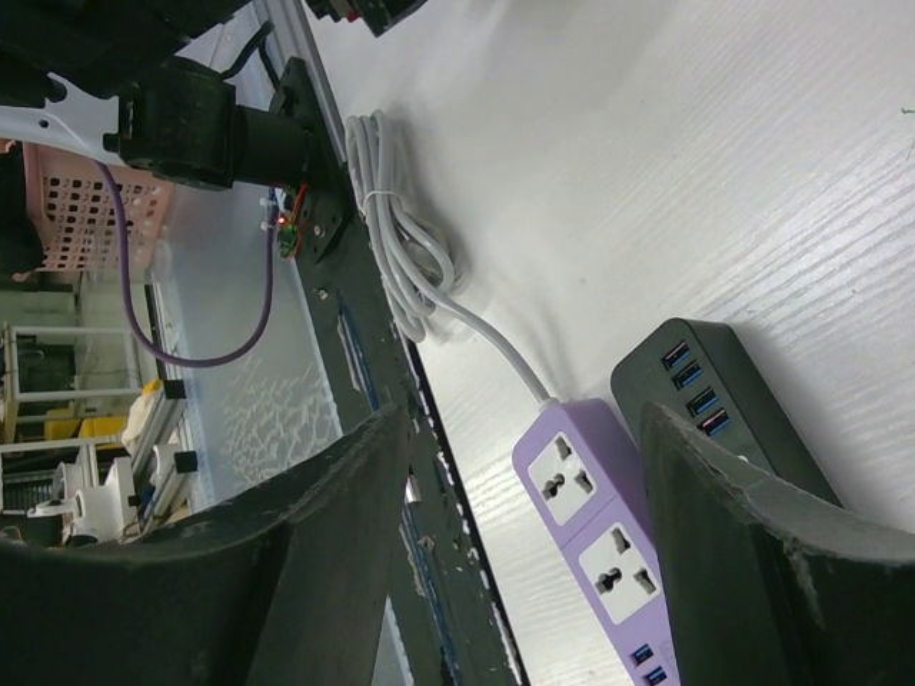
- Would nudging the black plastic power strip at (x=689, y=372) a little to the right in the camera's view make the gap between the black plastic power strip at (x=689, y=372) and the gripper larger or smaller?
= larger
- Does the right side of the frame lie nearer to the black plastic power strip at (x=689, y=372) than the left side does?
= yes
